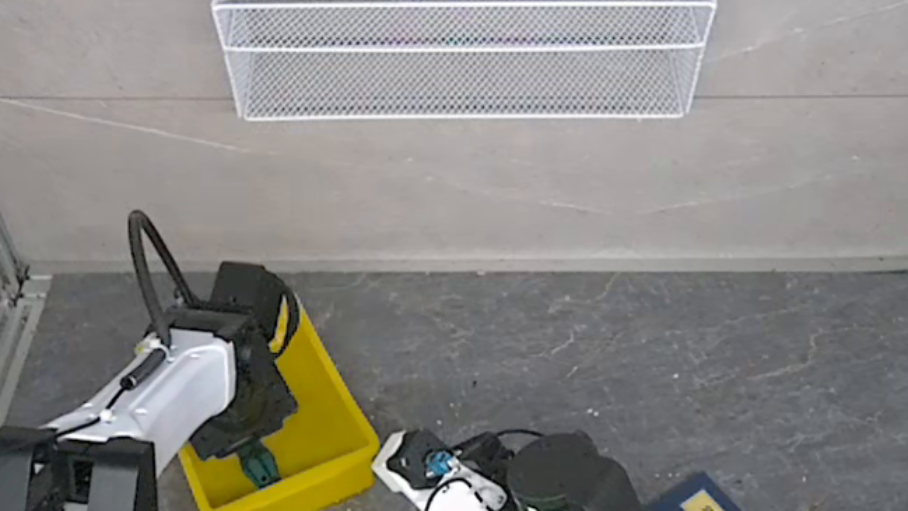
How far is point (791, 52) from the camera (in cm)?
105.3
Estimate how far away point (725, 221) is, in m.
1.23
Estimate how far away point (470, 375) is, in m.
1.13
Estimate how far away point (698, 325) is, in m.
1.18
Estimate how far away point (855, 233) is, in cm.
124.3
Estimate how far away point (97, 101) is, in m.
1.10
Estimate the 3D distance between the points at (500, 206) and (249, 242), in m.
0.31
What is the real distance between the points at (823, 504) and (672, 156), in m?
0.42
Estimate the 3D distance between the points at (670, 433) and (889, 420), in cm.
24.0
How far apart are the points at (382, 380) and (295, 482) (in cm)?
20.3
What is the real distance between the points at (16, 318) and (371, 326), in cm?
42.9
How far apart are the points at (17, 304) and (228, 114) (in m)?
0.45
